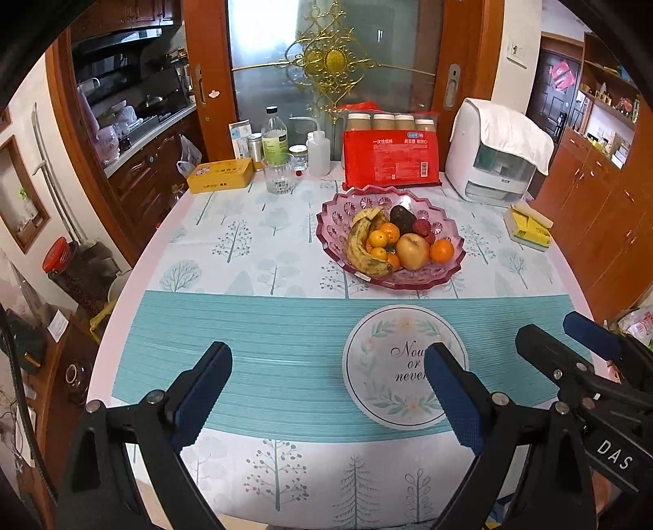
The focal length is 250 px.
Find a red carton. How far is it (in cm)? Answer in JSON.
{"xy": [377, 157], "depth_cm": 55.4}
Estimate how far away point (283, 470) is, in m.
0.248
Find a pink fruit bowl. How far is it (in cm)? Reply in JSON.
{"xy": [334, 219], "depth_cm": 47.3}
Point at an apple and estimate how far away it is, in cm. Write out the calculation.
Location: (411, 247)
Edge pixels: (405, 234), (421, 267)
Apparent size = sqrt((421 - 405)**2 + (267 - 234)**2) = 37 px
Actual size ~ 6.4 cm
Depth = focal length * actual size / apparent size = 250 * 6.4 / 37 = 43.2 cm
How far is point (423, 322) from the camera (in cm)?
38.7
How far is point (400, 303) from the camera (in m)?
0.411
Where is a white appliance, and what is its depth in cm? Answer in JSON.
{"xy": [488, 175], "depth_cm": 52.3}
